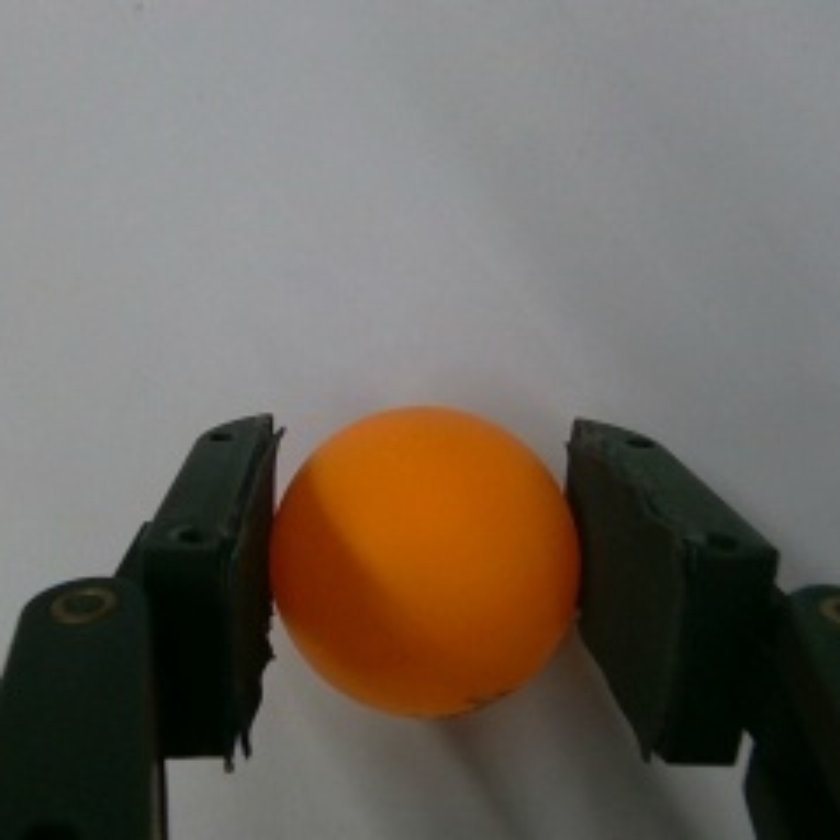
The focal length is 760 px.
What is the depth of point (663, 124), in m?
0.138
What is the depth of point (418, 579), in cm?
7.6
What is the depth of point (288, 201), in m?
0.147
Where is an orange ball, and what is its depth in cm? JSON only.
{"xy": [425, 540], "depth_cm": 7.7}
